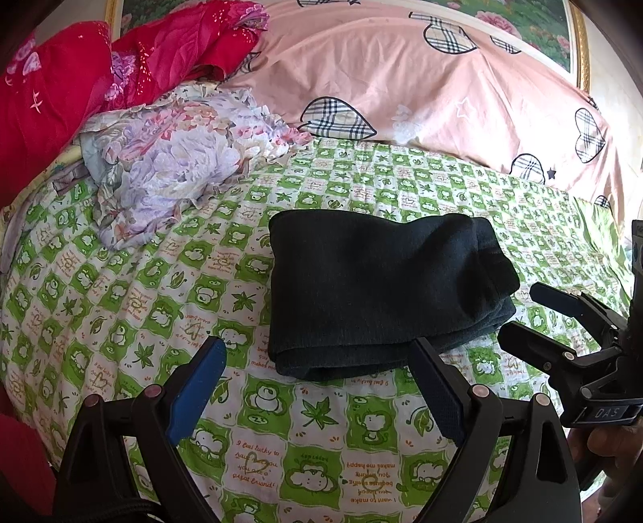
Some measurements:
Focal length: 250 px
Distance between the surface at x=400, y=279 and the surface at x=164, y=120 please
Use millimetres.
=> 453 mm
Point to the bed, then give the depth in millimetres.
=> x=120, y=305, 218 mm
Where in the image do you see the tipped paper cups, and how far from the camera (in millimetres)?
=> This photo doesn't show any tipped paper cups.
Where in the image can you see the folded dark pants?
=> x=386, y=293
